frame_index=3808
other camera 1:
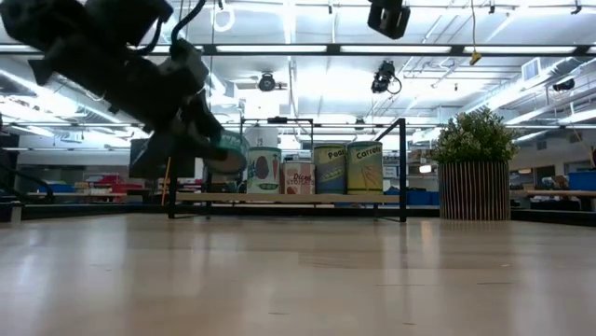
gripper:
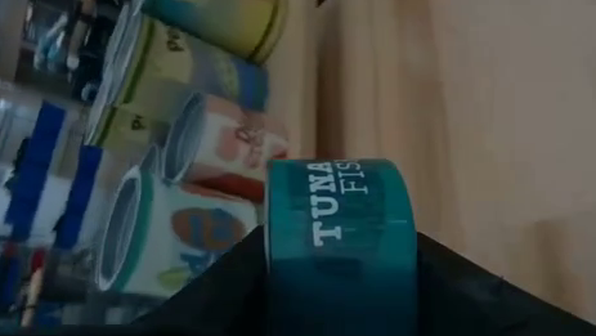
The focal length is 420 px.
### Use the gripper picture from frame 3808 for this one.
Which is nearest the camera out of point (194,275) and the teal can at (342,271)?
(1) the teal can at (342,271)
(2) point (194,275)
(1)

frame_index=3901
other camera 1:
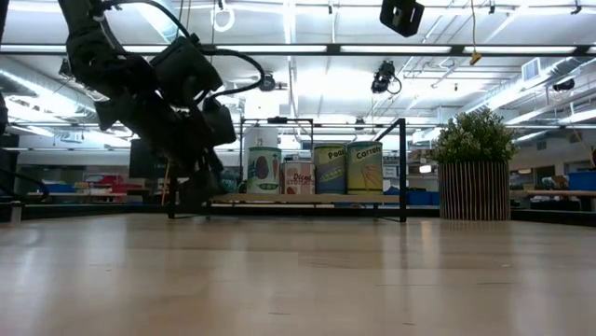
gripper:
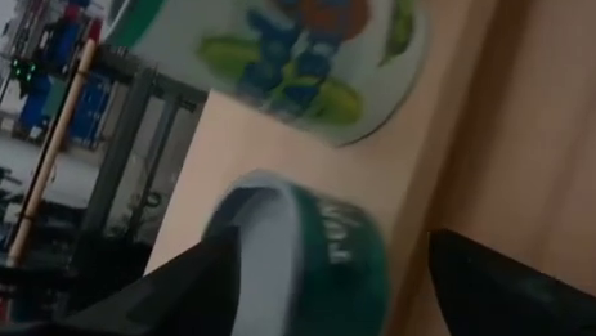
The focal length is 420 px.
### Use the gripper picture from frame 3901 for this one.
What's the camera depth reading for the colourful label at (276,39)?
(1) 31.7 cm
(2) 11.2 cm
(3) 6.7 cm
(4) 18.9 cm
(2)

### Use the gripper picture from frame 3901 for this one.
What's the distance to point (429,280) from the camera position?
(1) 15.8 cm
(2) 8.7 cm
(1)

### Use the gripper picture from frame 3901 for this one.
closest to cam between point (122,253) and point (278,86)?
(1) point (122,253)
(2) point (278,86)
(2)

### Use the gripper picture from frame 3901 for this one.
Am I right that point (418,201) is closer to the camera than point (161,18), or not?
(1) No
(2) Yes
(1)

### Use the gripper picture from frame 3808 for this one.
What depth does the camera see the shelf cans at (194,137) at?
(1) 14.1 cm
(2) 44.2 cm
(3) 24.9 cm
(3)

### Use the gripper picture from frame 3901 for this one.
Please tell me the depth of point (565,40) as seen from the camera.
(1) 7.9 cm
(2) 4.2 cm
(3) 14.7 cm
(3)

